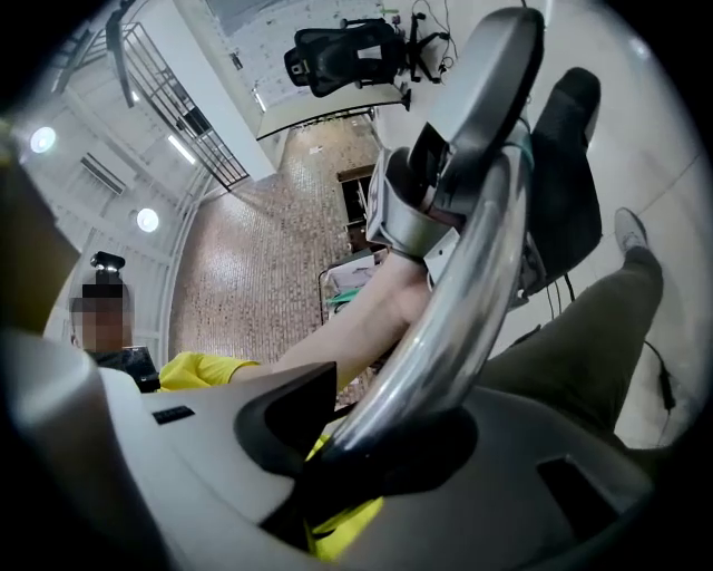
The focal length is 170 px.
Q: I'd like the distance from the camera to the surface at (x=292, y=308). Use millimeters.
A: 2152 mm
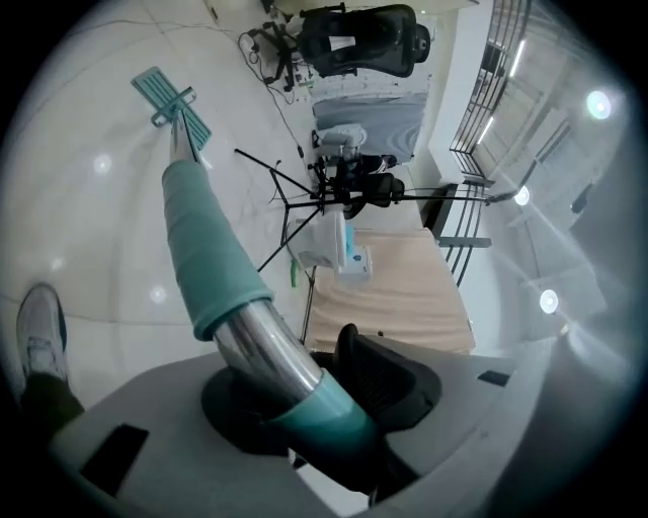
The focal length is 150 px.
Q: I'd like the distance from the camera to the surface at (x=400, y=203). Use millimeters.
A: 2484 mm
